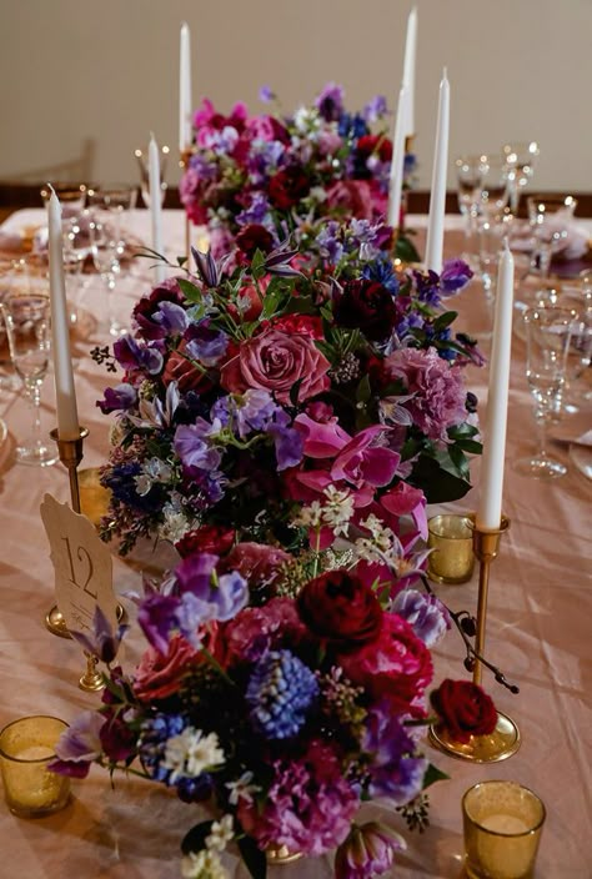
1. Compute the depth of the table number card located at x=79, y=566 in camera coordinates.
The z-distance from the camera to the table number card located at x=79, y=566 is 1.311 m.
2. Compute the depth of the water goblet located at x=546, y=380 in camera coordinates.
The z-distance from the camera to the water goblet located at x=546, y=380 is 1.746 m.
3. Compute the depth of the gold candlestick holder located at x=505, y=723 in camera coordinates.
The z-distance from the camera to the gold candlestick holder located at x=505, y=723 is 1.333 m.
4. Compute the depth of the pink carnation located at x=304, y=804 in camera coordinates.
The z-distance from the camera to the pink carnation located at x=304, y=804 is 1.038 m.
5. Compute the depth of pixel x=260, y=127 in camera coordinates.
The z-distance from the camera to pixel x=260, y=127 is 2.355 m.
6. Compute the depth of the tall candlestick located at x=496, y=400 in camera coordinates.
The z-distance from the camera to the tall candlestick located at x=496, y=400 is 1.222 m.
